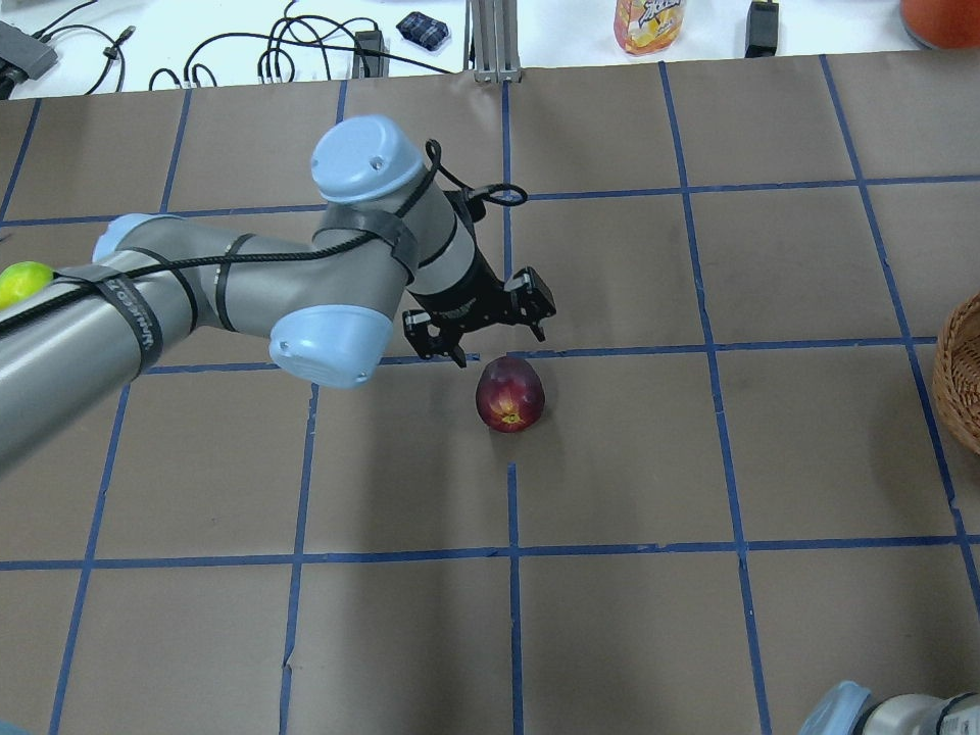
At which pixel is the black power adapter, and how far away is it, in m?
(378, 65), 1.171 m
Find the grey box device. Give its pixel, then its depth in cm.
(33, 55), 122.8 cm
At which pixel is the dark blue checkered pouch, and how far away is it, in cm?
(429, 33), 120.8 cm
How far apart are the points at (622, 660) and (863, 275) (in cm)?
56.3
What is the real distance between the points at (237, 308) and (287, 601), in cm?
40.4
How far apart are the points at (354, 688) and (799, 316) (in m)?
0.670
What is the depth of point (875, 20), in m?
1.180
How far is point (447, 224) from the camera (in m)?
0.574
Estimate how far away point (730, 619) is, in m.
0.743
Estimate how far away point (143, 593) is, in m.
0.788
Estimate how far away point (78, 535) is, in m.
0.819
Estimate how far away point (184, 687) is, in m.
0.746
